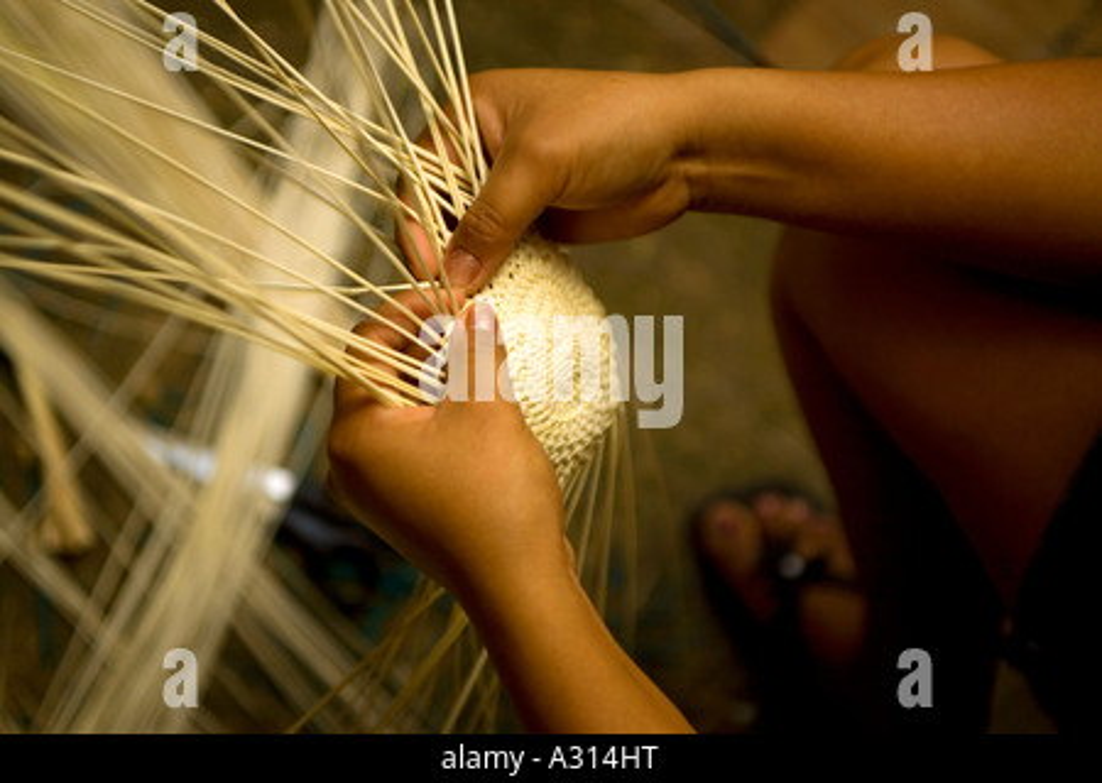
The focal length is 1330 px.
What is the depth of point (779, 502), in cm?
92.3
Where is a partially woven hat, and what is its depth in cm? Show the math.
Location: (557, 351)
Edge pixels: (527, 238), (584, 463)
Apparent span = √((584 - 527)² + (463 - 238)²) = 232 px
Physical span ≈ 9.9 cm
Distance = focal length × physical span / apparent span = 1330 × 9.9 / 232 = 56.8 cm
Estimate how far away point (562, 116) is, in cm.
54.4
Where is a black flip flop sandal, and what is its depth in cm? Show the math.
Location: (777, 632)
Edge pixels: (738, 490), (799, 730)
Apparent span = √((799 - 738)² + (730 - 490)²) = 248 px
Physical span ≈ 16.5 cm
Distance = focal length × physical span / apparent span = 1330 × 16.5 / 248 = 88.5 cm
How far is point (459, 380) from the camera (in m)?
0.523
